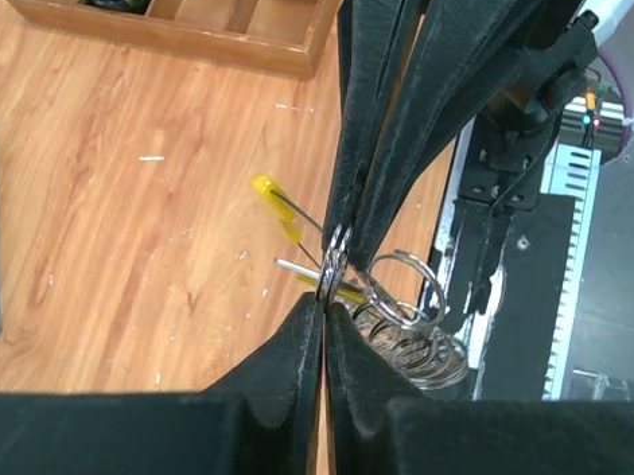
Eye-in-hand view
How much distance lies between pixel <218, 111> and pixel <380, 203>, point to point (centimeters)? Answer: 46.8 cm
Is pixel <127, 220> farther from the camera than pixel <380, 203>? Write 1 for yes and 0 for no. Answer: 1
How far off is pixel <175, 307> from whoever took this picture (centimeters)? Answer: 50.0 cm
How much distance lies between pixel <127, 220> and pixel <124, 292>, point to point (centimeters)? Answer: 7.4 cm
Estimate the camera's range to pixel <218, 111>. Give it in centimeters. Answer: 54.9 cm
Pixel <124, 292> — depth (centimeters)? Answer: 51.0 cm
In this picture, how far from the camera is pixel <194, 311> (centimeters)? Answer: 49.7 cm
